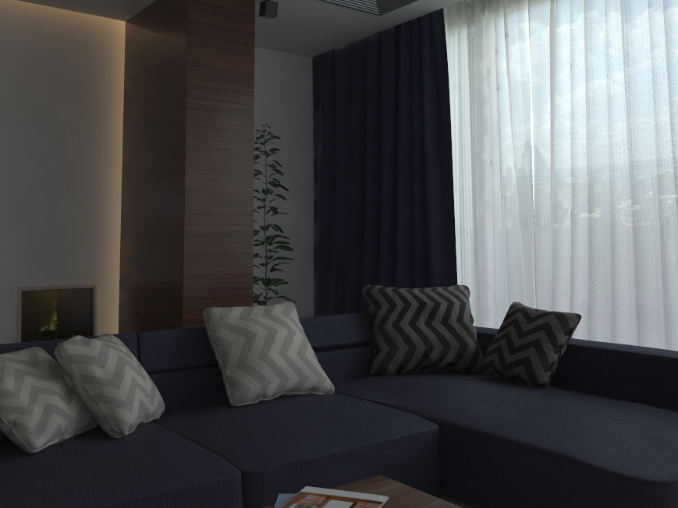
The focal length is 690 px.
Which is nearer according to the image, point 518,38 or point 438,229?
point 518,38

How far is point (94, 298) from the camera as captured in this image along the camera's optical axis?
4.85 m

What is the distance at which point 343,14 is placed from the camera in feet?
15.2

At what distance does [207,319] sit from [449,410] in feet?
3.52

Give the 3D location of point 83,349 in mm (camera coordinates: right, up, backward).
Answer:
(-881, -326, -2460)

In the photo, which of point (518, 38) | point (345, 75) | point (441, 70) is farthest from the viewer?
point (345, 75)

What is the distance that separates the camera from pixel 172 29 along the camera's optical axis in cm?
416

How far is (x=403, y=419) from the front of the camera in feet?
8.77

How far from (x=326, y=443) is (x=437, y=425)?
48cm

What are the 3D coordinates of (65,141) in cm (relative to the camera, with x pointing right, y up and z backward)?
(-187, 77, -472)

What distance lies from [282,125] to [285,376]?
10.2ft

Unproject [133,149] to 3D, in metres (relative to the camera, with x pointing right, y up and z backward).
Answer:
(-1.40, 0.71, -4.67)

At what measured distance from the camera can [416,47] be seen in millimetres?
4769

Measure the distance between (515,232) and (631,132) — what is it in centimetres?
98

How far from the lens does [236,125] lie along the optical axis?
13.8ft

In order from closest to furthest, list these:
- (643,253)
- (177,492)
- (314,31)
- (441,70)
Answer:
(177,492)
(643,253)
(441,70)
(314,31)

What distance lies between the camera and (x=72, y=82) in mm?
4735

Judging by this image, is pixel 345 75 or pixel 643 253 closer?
pixel 643 253

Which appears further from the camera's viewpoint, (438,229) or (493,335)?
(438,229)

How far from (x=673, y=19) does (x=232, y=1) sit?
2.52 meters

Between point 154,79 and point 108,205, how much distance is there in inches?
40.8

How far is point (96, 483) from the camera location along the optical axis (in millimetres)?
1991

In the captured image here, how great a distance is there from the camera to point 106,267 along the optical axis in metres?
4.92
